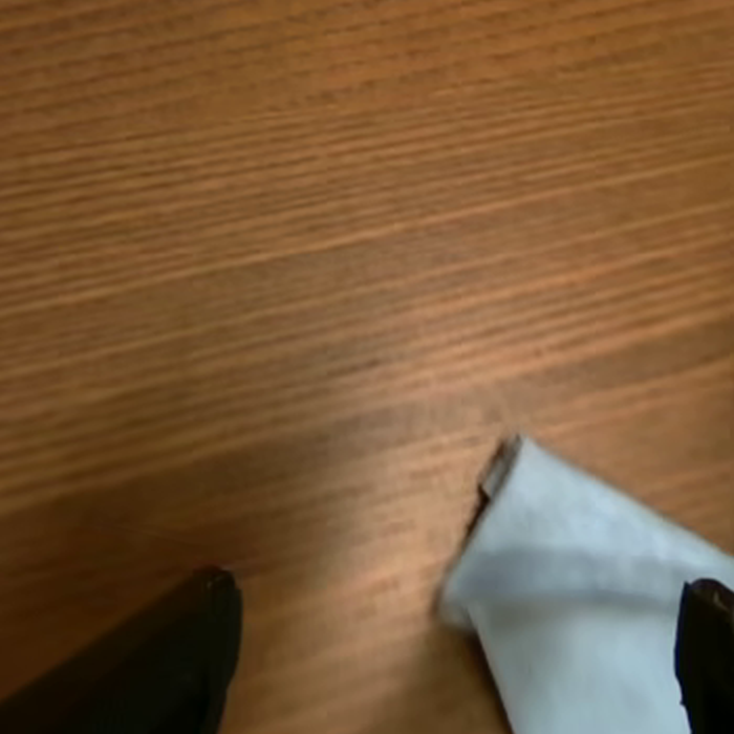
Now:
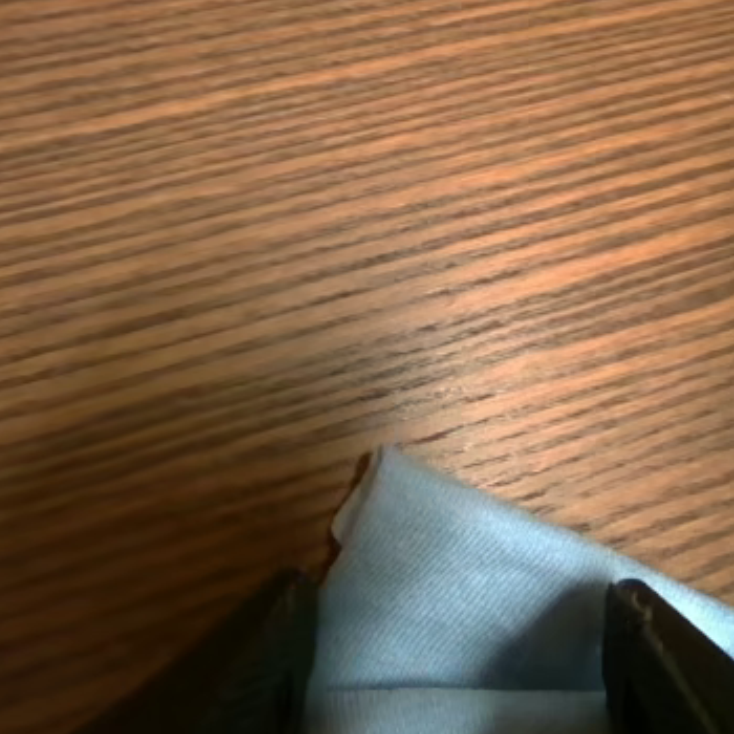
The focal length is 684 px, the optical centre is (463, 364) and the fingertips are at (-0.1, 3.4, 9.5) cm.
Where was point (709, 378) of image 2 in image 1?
[708, 411]
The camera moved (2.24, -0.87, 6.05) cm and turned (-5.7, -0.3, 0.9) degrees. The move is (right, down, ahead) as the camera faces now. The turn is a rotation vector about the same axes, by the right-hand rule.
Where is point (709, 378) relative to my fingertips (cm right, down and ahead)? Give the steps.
Same point in image 1: (708, 411)
Lens distortion: small
With the camera's turn undone = (708, 411) rotated by (5.7, 0.3, -0.9) degrees = (712, 339)
Shift in y = 339 - 378 = -39 px
Pixels from centre = 339 - 364 = -25 px
Depth = (focal length * move down - pixels from centre * move ahead) / shift = (684 * (-0.87) - (-25) * 6.05) / (-39) = (-595.08 - (-151.25)) / (-39) = -443.83 / (-39) = 11.4 cm
Right of the camera = (x - centre x) * depth / focal length = (709 - 463) * 11.4 / 684 = 4.1 cm
Down from the camera = (y - centre y) * depth / focal length = (378 - 364) * 11.4 / 684 = 0.2 cm
Offset = (right, down, depth) - fingertips = (4.1, 0.2, 11.4) - (-0.1, 3.4, 9.5) = (4.2, -3.2, 1.9) cm
Would closing now pinch that exact spot? no
